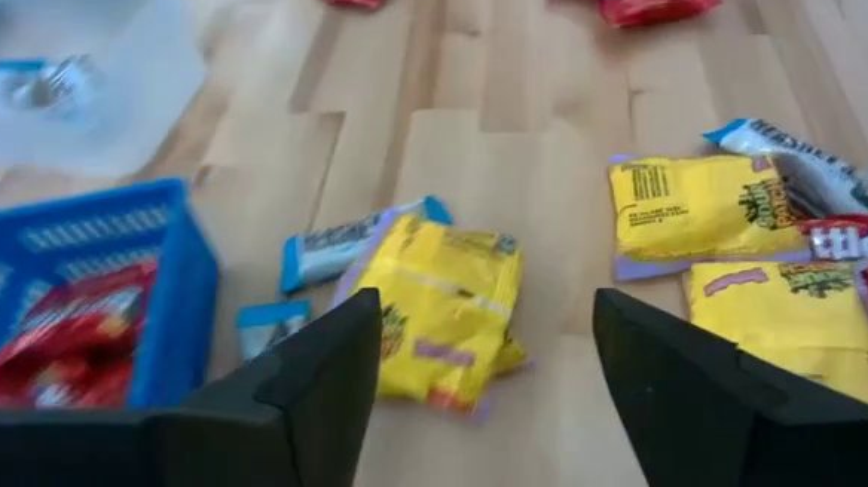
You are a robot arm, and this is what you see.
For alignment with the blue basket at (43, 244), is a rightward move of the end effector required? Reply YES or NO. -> NO
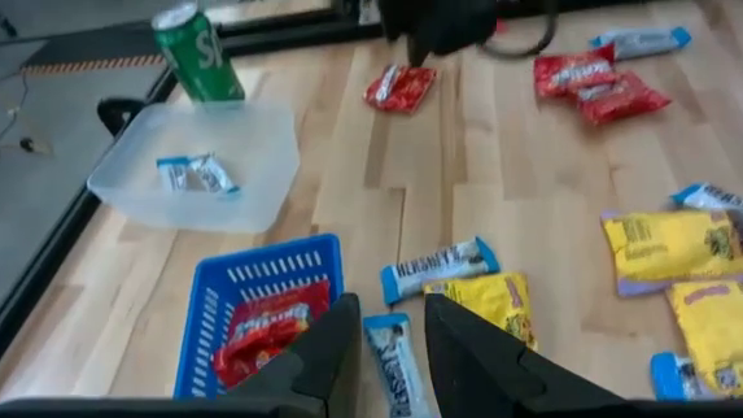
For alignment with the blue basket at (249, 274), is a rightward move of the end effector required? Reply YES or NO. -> NO
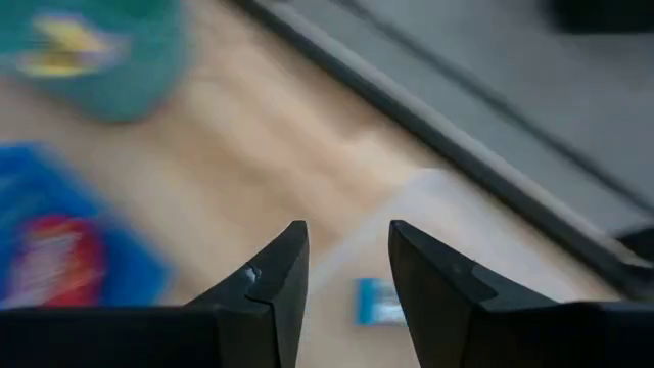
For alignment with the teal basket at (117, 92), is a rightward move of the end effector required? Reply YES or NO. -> NO
